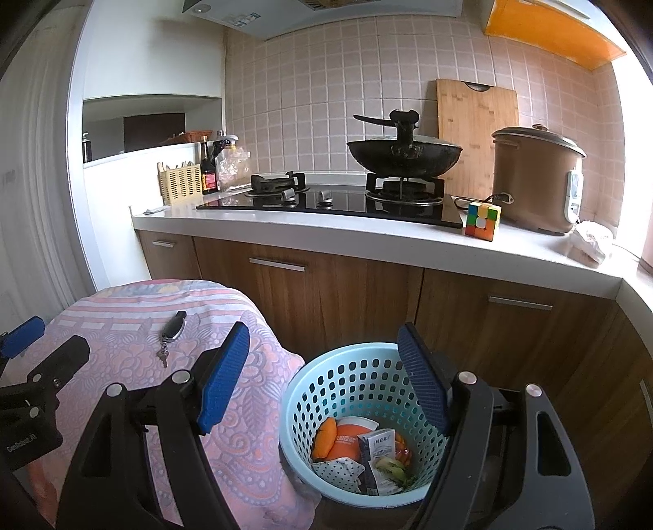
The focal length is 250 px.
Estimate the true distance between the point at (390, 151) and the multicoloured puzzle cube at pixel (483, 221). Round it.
around 25 cm
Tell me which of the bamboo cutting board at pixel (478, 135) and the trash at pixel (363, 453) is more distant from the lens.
the bamboo cutting board
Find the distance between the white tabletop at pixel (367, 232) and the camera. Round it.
around 41 cm
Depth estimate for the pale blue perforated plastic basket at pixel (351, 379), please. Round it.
around 41 cm
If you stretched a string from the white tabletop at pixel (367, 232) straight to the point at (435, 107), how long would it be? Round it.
around 69 cm
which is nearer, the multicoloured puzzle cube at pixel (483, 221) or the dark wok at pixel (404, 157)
the multicoloured puzzle cube
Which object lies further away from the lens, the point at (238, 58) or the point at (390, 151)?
the point at (238, 58)
